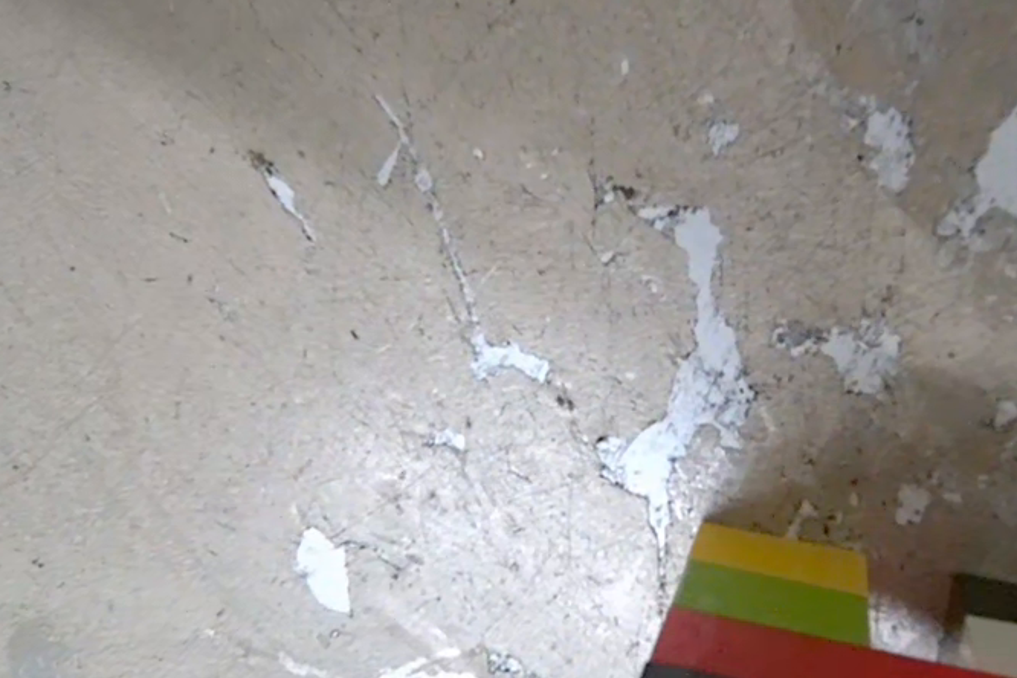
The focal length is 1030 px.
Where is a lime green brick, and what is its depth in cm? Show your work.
Position in the image: (822, 613)
Opposite edges: (682, 583), (866, 621)
Size in pixels = √((866 - 682)² + (621 - 583)²) = 188 px
Actual size ≈ 3.0 cm
Distance = focal length × actual size / size in pixels = 1030 × 3.0 / 188 = 16.4 cm
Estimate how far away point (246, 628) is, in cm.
22.2
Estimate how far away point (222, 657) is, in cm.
22.5
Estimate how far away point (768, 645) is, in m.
0.15
